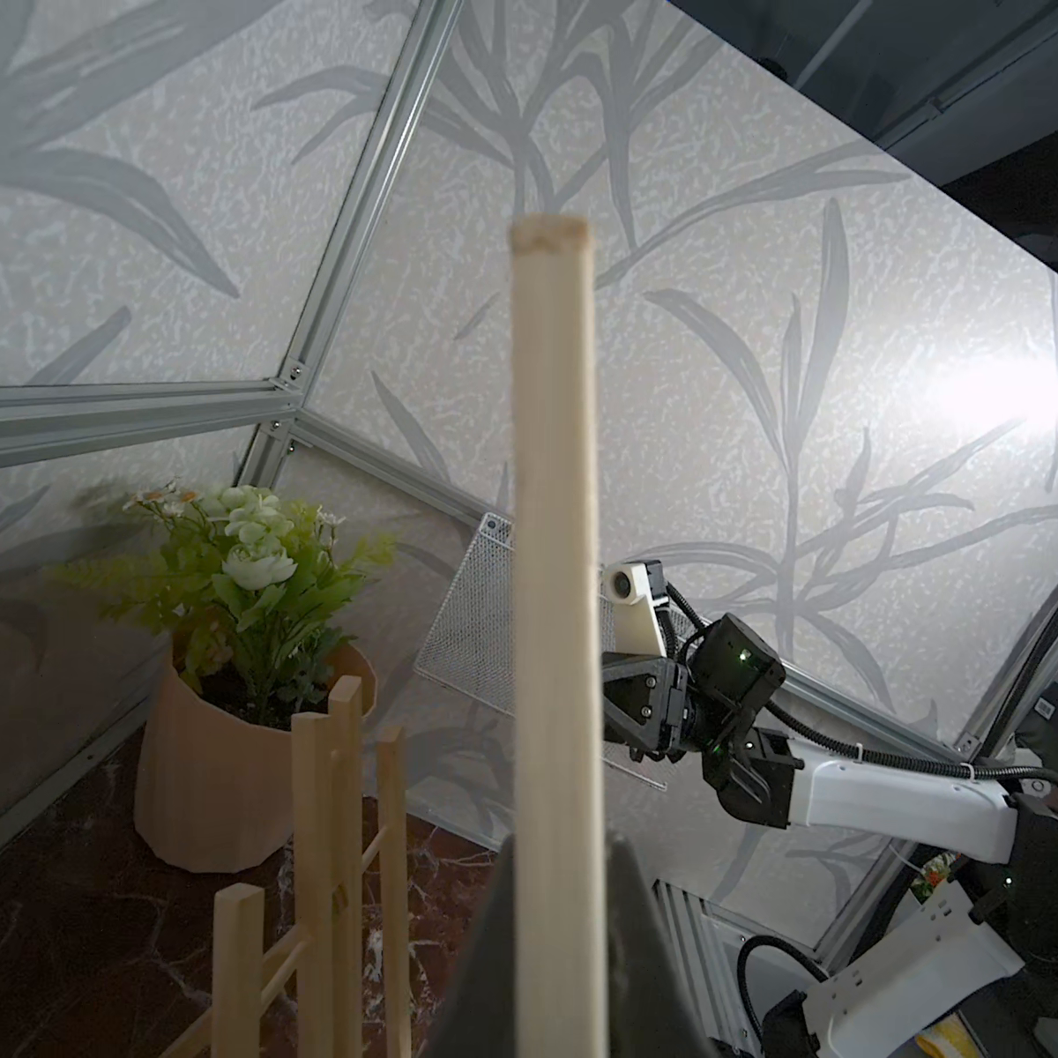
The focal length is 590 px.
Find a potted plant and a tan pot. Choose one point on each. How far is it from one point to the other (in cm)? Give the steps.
Potted plant: pixel (241, 585), depth: about 49.1 cm
Tan pot: pixel (212, 802), depth: about 53.0 cm
Gap across the image: about 19.1 cm
Depth gap = 53.0 - 49.1 = 3.9 cm
Straight-line distance = sqrt(gap across the image^2 + depth gap^2) = sqrt(19.1^2 + 3.9^2) = 19.5 cm
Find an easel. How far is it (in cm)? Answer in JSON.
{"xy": [317, 949], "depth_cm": 29.8}
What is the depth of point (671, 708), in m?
0.467
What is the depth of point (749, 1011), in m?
0.738
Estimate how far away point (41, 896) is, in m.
0.489
